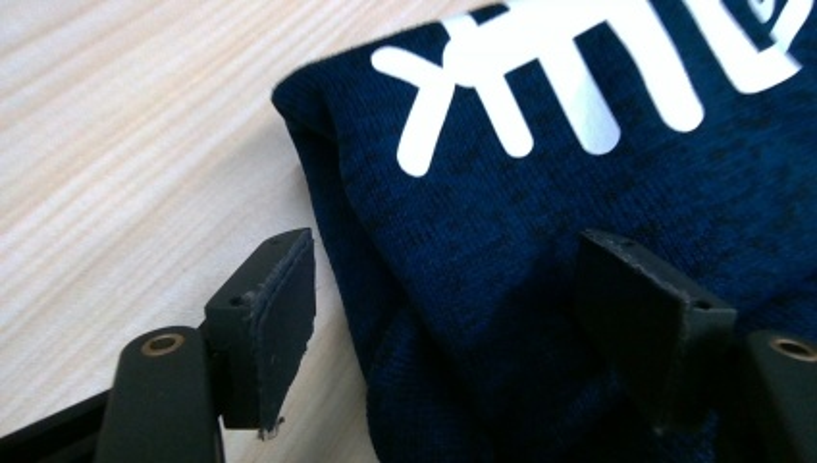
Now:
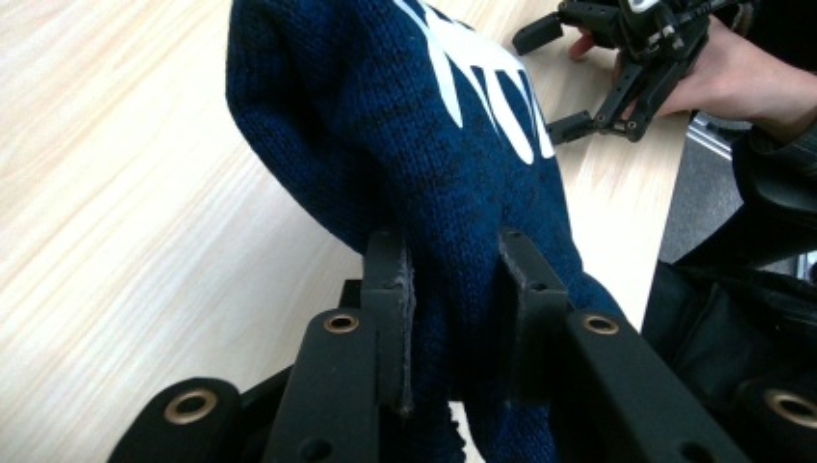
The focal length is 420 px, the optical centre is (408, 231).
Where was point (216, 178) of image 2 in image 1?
[250, 39]
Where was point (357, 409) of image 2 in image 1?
on the gripper
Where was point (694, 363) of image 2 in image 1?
out of view
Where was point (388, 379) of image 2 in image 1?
on the gripper
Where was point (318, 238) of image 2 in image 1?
hidden
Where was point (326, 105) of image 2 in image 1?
moved
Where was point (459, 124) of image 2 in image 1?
moved
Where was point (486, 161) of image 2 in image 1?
moved
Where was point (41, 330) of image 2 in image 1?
out of view
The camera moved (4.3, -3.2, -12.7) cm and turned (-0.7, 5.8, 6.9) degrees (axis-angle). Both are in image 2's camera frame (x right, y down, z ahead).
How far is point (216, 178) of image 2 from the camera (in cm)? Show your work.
Same point in image 1: (250, 39)
Lens distortion: small
Without the rotation = (250, 39) rotated by (0.7, -5.8, -6.9) degrees = (174, 48)
Disparity in y = 48 − 178 = -130 px
Pixels from centre = 48 − 231 = -183 px
Depth = (focal length × move down − pixels from centre × move ahead) / disparity = (420 × (-3.2) − (-183) × (-12.7)) / (-130) = (-1344 − 2324.1) / (-130) = -3668.1 / (-130) = 28.2 cm
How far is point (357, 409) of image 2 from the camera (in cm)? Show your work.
Same point in image 1: it moves with the camera, so can't triangulate
Depth by eye ≈ 5.4 cm
